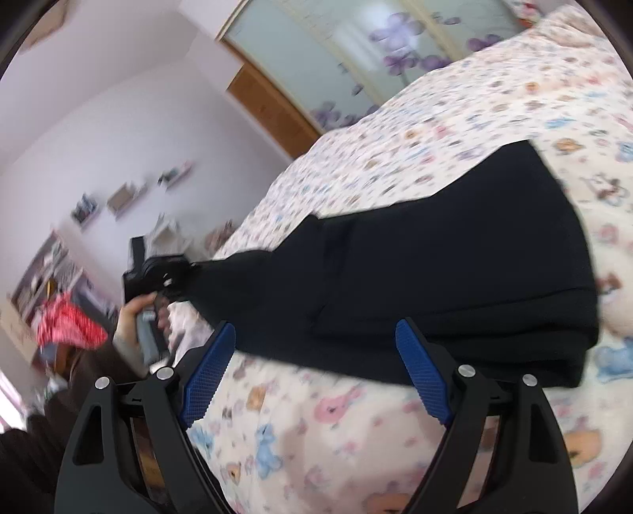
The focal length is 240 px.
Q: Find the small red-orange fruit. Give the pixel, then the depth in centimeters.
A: The camera can't see the small red-orange fruit from here.
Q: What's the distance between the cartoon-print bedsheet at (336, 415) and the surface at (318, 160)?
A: 99 cm.
